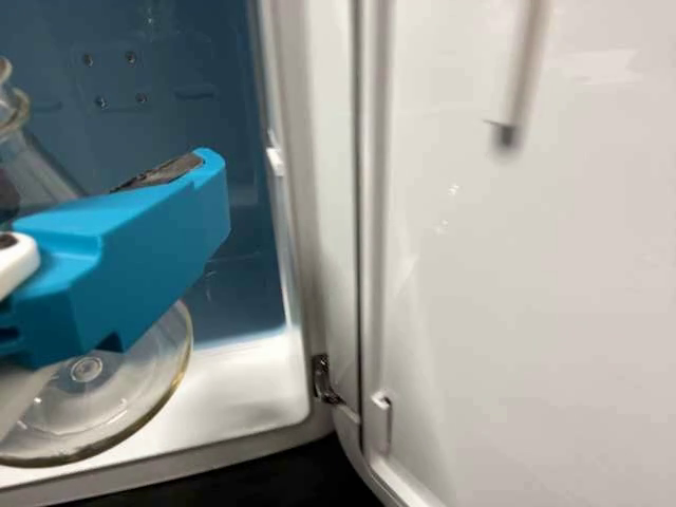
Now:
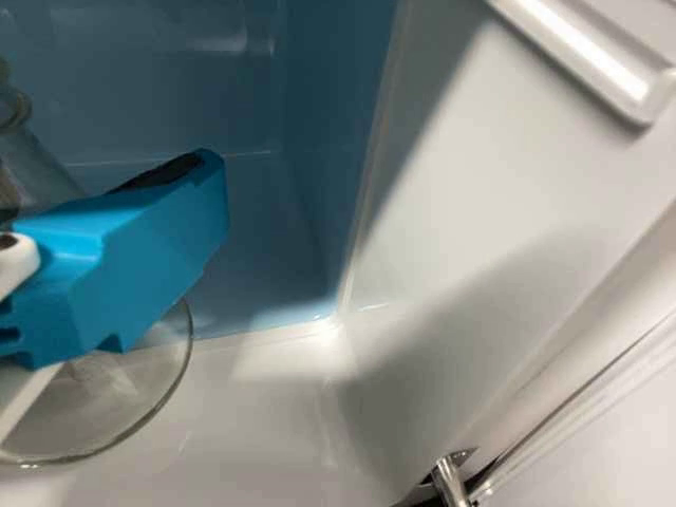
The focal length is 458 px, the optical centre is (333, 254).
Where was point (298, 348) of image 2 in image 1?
[260, 347]
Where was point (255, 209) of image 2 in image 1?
[245, 282]
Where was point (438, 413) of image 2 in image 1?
[300, 333]
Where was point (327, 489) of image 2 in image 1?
[266, 410]
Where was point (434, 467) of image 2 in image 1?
[308, 370]
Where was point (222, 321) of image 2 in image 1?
[217, 337]
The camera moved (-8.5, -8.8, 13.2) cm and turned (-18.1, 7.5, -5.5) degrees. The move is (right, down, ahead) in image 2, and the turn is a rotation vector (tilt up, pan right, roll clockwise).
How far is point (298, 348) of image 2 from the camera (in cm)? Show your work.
Match in image 1: (260, 347)
Lens distortion: small
With the camera's turn undone = (260, 347) rotated by (18.1, -7.5, 5.5) degrees = (196, 191)
Parallax in y = 191 - 348 = -157 px
Pixels from centre = 191 - 254 = -63 px
Depth = (focal length * move down - pixels from centre * move ahead) / parallax = (458 * (-8.8) - (-63) * 13.2) / (-157) = (-4030.4 - (-831.6)) / (-157) = -3198.8 / (-157) = 20.4 cm
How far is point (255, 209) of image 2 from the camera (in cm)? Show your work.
Match in image 1: (245, 282)
Lens distortion: small
With the camera's turn undone = (245, 282) rotated by (18.1, -7.5, 5.5) degrees = (181, 121)
Parallax in y = 121 - 209 = -88 px
Pixels from centre = 121 - 254 = -133 px
Depth = (focal length * move down - pixels from centre * move ahead) / parallax = (458 * (-8.8) - (-133) * 13.2) / (-88) = (-4030.4 - (-1755.6)) / (-88) = -2274.8 / (-88) = 25.9 cm
